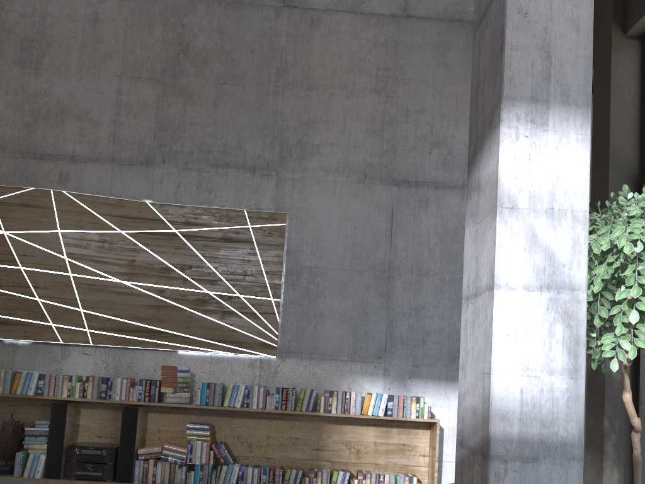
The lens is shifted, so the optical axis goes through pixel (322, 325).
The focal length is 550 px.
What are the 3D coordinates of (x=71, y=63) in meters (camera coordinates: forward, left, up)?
(5.88, 2.67, 2.79)

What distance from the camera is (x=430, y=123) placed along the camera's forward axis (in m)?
5.97

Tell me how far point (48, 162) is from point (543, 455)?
221 inches

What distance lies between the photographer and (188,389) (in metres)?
5.46

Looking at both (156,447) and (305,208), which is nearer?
(156,447)

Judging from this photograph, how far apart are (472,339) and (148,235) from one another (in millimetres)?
4056

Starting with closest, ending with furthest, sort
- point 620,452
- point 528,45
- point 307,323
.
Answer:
point 528,45 < point 620,452 < point 307,323

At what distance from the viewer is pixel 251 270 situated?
574 cm

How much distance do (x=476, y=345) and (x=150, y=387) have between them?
371 cm

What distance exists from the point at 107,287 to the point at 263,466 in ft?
7.85

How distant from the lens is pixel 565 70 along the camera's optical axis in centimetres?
247

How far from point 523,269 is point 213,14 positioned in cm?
519

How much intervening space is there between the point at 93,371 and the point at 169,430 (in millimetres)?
987

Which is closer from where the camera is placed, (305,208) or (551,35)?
(551,35)

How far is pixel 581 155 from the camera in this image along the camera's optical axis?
7.99ft

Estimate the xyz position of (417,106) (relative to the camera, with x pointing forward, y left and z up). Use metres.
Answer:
(5.98, -1.03, 2.36)

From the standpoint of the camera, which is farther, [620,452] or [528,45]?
[620,452]

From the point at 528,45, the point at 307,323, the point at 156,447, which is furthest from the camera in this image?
the point at 307,323

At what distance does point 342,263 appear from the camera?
5812 millimetres

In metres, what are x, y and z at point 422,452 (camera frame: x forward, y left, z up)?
(5.67, -1.03, -1.30)

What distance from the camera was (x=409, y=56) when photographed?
6.02 meters

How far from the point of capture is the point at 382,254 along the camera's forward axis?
583 cm

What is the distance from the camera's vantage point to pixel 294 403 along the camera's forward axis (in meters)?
5.42
